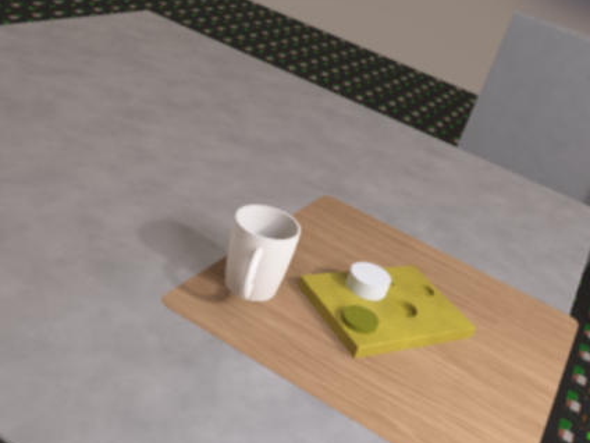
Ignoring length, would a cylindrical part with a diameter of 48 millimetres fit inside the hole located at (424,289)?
no

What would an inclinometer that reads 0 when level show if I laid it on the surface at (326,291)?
1°

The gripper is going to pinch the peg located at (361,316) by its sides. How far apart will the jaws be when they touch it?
42 millimetres

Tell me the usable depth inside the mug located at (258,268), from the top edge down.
78 millimetres

